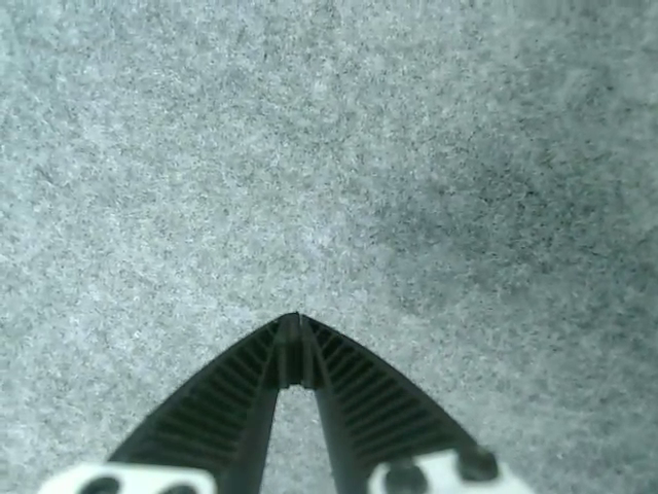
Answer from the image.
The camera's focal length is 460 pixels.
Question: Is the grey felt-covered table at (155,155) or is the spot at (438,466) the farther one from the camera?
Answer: Comparing how far the grey felt-covered table at (155,155) and the spot at (438,466) are from the camera, the farther is the grey felt-covered table at (155,155).

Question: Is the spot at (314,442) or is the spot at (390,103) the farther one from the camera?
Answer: Comparing how far the spot at (314,442) and the spot at (390,103) are from the camera, the farther is the spot at (314,442).

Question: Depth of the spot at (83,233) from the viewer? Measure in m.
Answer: Looking through the camera, the spot at (83,233) is about 0.189 m away.

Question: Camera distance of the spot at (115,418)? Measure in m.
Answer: Looking through the camera, the spot at (115,418) is about 0.203 m away.

